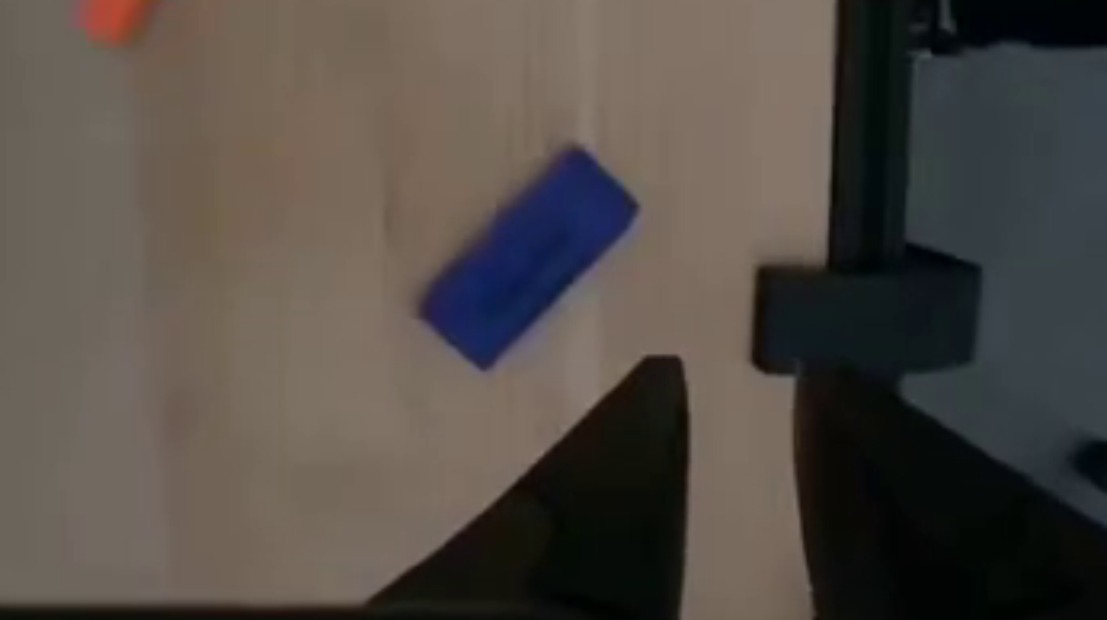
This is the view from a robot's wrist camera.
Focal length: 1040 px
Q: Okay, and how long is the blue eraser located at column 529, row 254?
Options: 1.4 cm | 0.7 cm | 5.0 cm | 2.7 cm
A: 5.0 cm
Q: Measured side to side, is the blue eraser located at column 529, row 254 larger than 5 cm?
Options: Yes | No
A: No
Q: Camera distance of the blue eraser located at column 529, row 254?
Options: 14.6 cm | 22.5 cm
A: 22.5 cm
